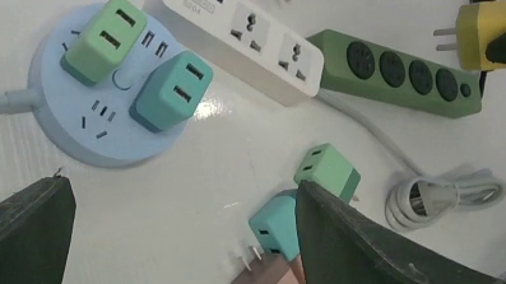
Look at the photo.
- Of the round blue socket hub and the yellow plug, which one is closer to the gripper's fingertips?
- the round blue socket hub
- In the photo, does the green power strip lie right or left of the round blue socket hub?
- right
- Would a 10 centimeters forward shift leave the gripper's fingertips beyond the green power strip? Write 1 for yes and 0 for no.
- 0
